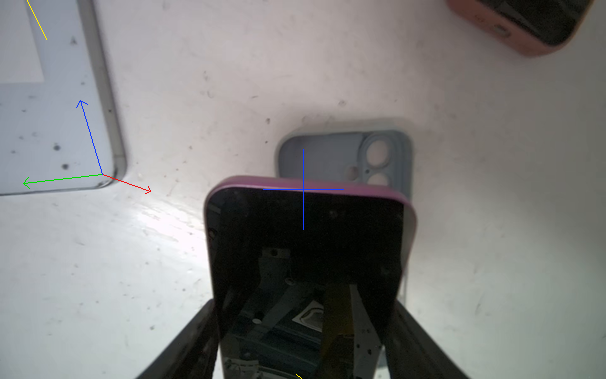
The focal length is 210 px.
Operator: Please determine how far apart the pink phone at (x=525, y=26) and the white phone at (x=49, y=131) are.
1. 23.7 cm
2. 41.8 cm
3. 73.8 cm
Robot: 1. 23.7 cm
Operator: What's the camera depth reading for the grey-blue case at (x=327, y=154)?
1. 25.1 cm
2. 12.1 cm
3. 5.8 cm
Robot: 2. 12.1 cm
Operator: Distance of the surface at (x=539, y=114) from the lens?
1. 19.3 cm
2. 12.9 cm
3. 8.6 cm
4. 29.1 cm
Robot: 2. 12.9 cm
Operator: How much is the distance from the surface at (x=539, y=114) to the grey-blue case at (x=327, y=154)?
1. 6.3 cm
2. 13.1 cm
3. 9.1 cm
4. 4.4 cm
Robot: 2. 13.1 cm
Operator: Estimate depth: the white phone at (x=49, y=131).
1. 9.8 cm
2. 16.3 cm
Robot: 1. 9.8 cm
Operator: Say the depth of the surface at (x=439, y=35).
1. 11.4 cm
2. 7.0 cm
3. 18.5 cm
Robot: 1. 11.4 cm
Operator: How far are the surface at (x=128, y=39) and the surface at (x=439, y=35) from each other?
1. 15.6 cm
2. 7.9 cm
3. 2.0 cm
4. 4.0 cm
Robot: 1. 15.6 cm
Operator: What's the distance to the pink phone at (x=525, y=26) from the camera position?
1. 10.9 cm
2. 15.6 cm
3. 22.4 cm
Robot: 1. 10.9 cm
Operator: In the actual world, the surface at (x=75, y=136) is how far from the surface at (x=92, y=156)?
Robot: 1.1 cm
